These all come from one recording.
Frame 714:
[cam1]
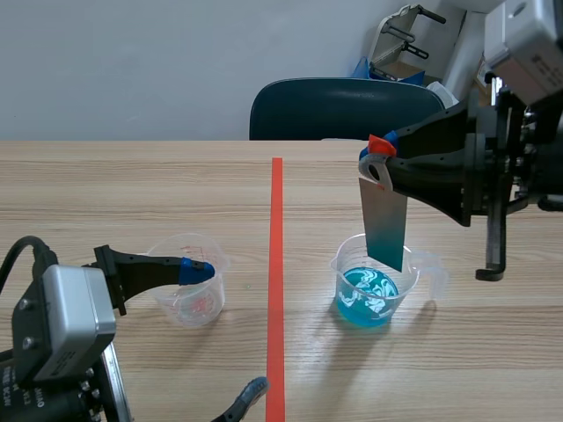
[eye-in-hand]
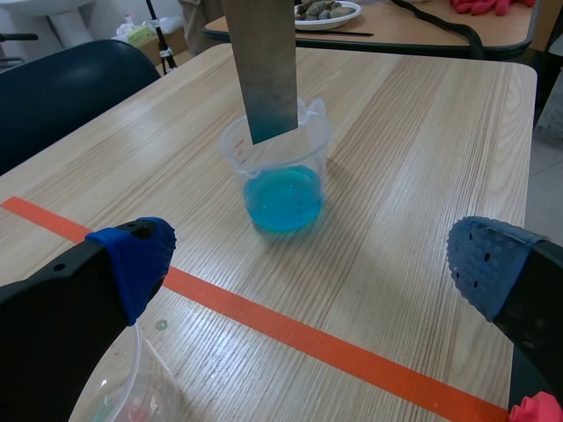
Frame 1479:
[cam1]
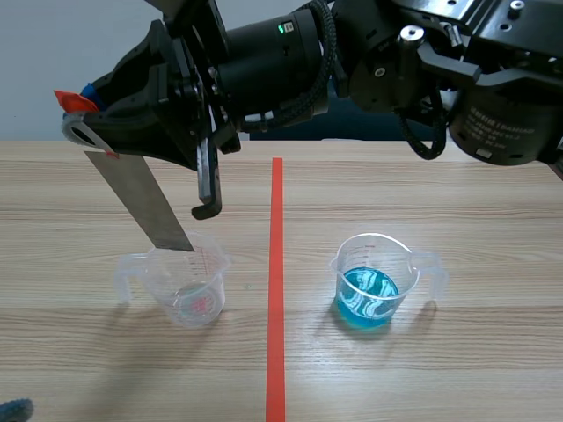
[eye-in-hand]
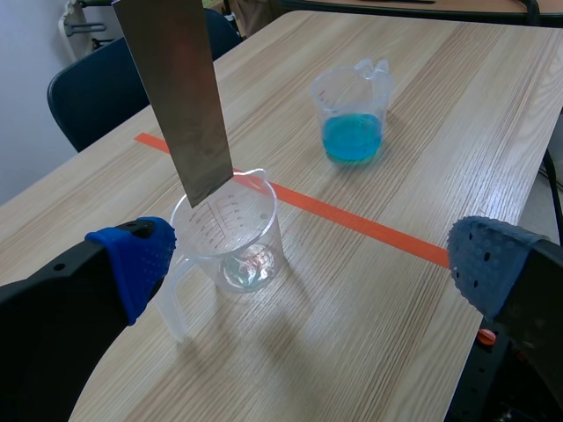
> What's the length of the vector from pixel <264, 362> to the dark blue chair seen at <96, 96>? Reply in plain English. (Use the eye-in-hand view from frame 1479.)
They're about 23.0 inches apart.
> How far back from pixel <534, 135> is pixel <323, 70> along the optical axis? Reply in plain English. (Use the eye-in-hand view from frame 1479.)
It's 7.6 inches farther away.
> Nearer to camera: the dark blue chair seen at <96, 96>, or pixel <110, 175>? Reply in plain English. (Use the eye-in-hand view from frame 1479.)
It's pixel <110, 175>.
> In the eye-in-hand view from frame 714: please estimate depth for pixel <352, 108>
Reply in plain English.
The camera is 18.8 inches from pixel <352, 108>.
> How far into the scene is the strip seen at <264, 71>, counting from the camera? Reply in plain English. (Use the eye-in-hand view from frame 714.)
Roughly 9.1 inches from the viewpoint.
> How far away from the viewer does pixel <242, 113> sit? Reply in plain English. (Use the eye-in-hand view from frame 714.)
Maybe 19.8 inches.
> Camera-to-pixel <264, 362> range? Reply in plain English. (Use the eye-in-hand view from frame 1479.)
Maybe 11.5 inches.
